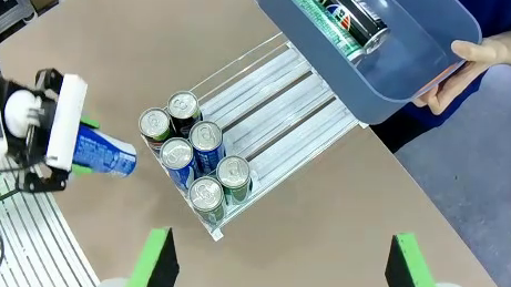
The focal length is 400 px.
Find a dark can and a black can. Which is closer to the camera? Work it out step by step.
Dark can: at (183, 108), depth: about 64.2 cm
Black can: at (350, 11), depth: about 53.5 cm
Comparison: 53.5 < 64.2
Closer: black can
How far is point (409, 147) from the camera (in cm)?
178.2
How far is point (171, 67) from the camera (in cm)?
81.3
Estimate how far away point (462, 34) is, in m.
0.499
